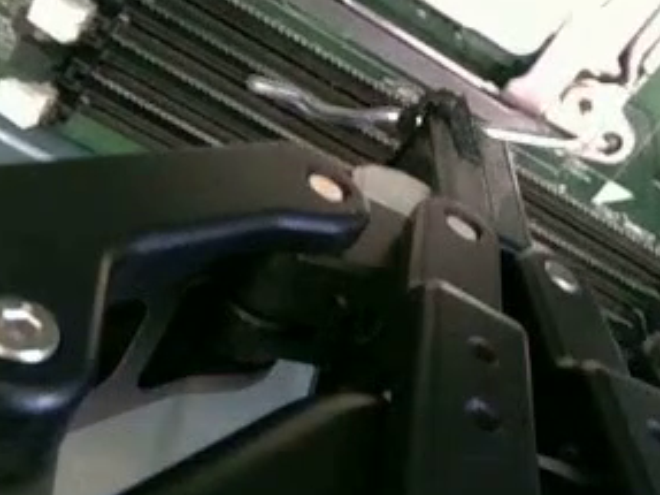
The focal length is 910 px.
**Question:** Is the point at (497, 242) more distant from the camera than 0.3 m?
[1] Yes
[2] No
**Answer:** 2

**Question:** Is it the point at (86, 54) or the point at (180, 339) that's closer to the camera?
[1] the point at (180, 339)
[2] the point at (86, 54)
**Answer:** 1

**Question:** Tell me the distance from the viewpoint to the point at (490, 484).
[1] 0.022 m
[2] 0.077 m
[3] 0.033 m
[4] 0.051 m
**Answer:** 2

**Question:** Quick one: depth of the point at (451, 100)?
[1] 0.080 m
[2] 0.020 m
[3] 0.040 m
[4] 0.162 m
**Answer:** 4

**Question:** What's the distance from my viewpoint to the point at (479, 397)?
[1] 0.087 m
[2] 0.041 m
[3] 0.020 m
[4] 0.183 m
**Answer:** 1

